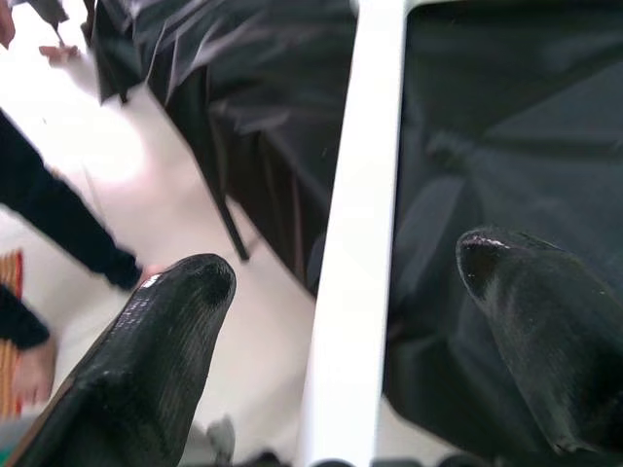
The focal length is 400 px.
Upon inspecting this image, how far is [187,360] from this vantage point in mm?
73

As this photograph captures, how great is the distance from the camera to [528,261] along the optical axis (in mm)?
77

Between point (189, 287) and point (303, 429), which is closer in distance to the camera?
point (189, 287)

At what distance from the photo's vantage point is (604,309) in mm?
63

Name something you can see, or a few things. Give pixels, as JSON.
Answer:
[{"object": "leg", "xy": [354, 243]}]

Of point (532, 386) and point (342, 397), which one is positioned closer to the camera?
point (532, 386)

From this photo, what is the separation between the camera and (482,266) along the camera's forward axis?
3.62 inches

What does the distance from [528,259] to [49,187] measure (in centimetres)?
104.8

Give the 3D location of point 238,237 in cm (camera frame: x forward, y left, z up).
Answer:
(90.6, 16.6, -1.8)

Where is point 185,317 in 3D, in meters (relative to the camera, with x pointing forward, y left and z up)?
(0.073, 0.023, -0.016)

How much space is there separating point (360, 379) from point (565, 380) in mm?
65

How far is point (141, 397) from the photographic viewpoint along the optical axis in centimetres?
6.0

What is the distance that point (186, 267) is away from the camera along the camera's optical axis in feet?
0.279

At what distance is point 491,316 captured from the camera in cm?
9.2

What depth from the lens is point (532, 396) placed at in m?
0.076

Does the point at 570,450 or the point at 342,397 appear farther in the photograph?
the point at 342,397
